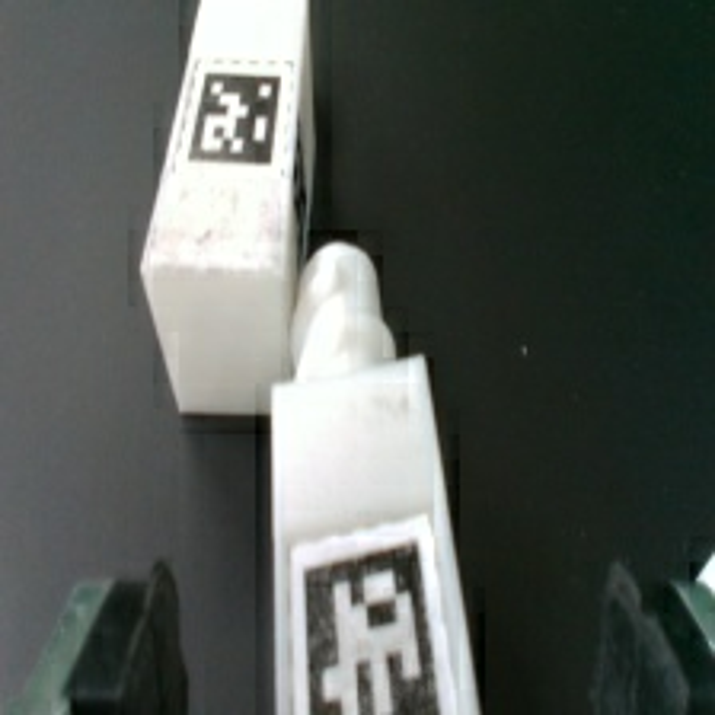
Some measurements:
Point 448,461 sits 5 inches from the camera.
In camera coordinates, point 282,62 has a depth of 5 inches.
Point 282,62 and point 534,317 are 3 inches apart.
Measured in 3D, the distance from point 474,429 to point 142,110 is 5 inches.
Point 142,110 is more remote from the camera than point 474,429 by 2 inches.
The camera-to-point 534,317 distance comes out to 6 inches.
